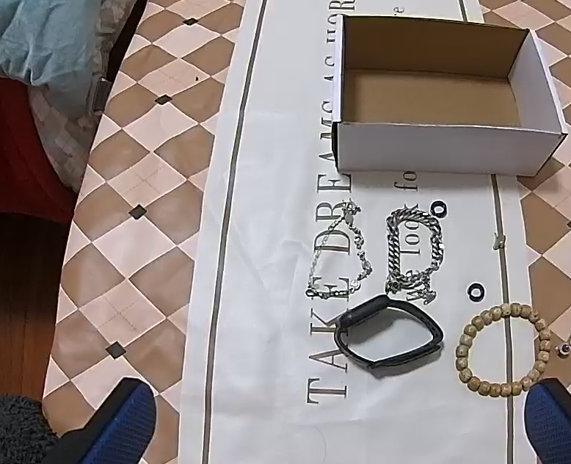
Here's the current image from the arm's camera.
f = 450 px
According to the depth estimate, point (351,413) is 30 cm from the camera.
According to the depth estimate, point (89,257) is 37 cm from the camera.
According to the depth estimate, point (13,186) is 61 cm from the camera.
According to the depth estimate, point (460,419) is 29 cm from the camera.
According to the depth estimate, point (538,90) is 33 cm from the camera.
